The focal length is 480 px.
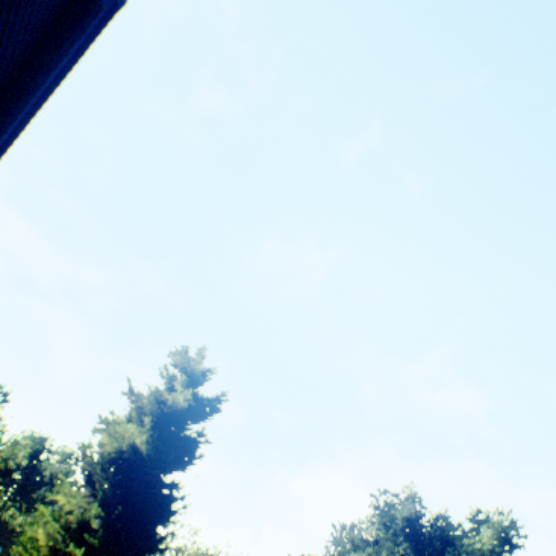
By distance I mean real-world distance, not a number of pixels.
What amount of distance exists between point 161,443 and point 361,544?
33.6m

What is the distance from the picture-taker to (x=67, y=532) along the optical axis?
1950cm

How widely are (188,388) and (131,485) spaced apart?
4856mm

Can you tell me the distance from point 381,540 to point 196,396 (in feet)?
103

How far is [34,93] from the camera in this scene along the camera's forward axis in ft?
24.7

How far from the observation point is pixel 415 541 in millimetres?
40361

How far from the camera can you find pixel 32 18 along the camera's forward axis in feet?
22.4

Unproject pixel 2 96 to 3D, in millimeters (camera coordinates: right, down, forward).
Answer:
(-3873, -2562, 7711)

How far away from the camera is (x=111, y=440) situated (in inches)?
820

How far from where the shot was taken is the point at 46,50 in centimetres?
756

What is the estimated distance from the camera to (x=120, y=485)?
68.9 ft

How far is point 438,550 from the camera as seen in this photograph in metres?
41.9

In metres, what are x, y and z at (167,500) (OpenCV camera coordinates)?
(-4.33, 9.16, 19.81)

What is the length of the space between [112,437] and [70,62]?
1692cm

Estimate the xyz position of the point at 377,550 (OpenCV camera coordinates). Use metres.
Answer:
(9.49, 25.41, 42.46)

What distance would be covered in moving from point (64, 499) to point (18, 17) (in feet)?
63.3

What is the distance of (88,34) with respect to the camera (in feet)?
24.6
